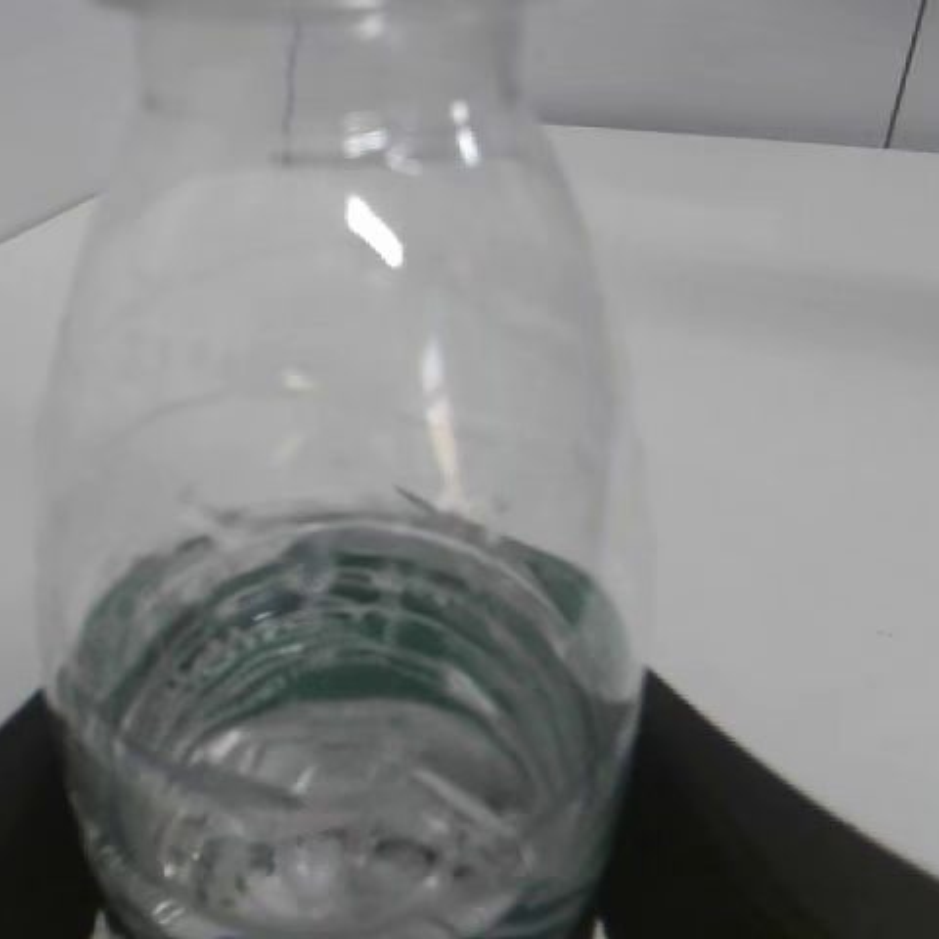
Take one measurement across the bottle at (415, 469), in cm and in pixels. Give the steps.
Real size ≈ 18.0 cm
Edges: (42, 469), (634, 469)
Size in the image = 634 − 42 = 592 px
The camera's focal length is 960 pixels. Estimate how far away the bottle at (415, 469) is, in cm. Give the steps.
Depth = focal length × real size ÷ size in the image = 960 × 18.0 ÷ 592 = 29.2 cm
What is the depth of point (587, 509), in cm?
27.0
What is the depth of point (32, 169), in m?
0.49
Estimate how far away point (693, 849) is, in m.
0.08
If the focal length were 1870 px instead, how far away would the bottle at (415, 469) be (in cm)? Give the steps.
Depth = focal length × real size ÷ size in the image = 1870 × 18.0 ÷ 592 = 56.9 cm
